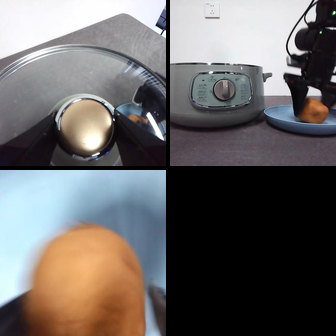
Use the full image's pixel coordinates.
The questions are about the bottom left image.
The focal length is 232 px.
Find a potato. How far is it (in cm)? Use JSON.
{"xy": [85, 268], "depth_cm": 9.4}
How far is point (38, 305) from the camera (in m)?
0.092
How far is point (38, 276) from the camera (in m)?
0.097
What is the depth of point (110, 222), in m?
0.133
